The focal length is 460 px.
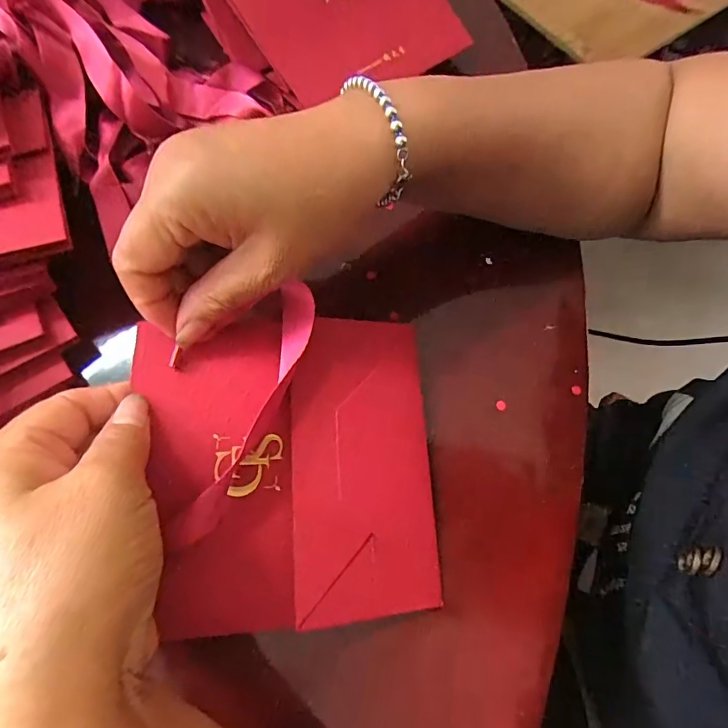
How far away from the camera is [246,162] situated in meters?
0.16

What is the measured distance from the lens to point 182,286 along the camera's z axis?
0.21 metres

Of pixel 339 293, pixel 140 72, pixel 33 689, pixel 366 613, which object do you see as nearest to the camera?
pixel 33 689

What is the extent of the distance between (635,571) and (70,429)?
0.32 metres

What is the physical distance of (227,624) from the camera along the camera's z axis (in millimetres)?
192

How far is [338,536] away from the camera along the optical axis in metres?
0.20

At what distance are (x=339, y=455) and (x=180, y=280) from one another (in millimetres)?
109

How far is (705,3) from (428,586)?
131.2 centimetres

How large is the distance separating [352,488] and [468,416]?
0.08 metres

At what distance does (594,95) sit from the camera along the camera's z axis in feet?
0.76

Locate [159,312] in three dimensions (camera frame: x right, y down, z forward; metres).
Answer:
(-0.089, -0.023, 0.198)

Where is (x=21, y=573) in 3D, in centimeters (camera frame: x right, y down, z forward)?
(-8.9, 5.5, 11.9)

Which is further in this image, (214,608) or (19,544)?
(214,608)

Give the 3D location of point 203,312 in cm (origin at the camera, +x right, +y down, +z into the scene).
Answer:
(-7.0, -2.3, 19.9)

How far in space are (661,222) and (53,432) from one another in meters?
0.32

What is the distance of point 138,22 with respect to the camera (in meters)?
0.33

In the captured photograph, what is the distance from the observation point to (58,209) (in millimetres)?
229

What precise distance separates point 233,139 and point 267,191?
2.2cm

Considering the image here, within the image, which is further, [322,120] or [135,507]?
[322,120]

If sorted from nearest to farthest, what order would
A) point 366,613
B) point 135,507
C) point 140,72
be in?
1. point 135,507
2. point 366,613
3. point 140,72

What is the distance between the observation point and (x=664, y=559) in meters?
0.25

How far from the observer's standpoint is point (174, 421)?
0.20m

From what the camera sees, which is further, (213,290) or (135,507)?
(213,290)
